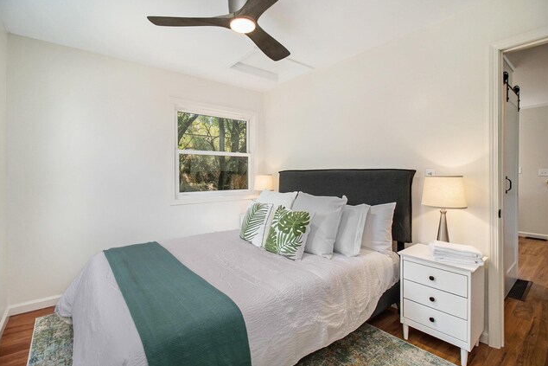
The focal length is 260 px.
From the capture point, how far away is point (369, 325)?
2182mm

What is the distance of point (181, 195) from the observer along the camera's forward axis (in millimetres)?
3394

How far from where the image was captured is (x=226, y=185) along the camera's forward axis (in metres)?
3.84

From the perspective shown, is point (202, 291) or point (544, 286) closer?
point (202, 291)

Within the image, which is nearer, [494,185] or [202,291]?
[202,291]

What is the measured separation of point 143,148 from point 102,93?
67 cm

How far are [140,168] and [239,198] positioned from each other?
54.5 inches

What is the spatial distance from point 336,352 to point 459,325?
83cm

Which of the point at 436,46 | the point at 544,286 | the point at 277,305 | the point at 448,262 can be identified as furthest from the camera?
the point at 544,286

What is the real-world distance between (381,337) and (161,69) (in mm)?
3537

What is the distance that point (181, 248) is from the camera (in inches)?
91.1

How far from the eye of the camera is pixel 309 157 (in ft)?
11.0

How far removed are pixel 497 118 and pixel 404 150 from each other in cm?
71

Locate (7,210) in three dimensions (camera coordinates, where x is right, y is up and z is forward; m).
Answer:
(-2.40, -0.25, 2.35)

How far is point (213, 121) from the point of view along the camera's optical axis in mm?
3689

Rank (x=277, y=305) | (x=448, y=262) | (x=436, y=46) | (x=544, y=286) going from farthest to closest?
(x=544, y=286) → (x=436, y=46) → (x=448, y=262) → (x=277, y=305)

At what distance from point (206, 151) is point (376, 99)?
224 cm

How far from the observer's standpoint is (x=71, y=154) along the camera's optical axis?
2.61m

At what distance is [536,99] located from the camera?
4455 millimetres

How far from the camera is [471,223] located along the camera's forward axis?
6.79 ft

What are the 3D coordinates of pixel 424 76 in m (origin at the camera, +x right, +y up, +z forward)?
(1.33, 0.94, 2.31)

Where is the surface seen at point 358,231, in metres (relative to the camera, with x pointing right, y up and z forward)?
(0.70, -0.40, 2.17)

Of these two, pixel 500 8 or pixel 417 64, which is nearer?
pixel 500 8
